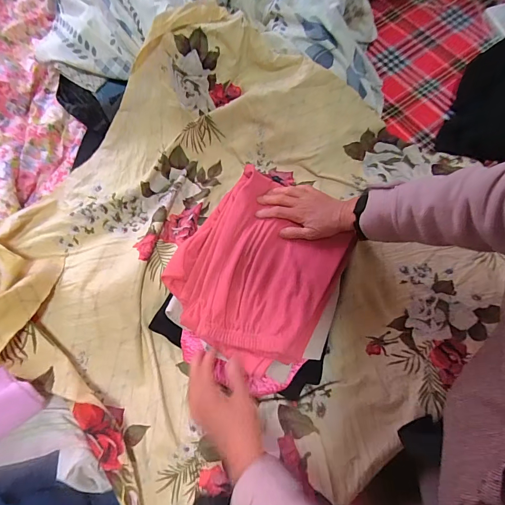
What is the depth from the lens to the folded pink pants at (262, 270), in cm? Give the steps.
Opposite edges: (279, 184), (181, 323)
True size across the line of sight ~ 27.9 cm
Apparent size = sqrt((279 - 181)**2 + (323 - 184)**2) = 170 px
Focal length ~ 350 px
Distance from the camera = focal length * true size / apparent size = 350 * 27.9 / 170 = 57.4 cm
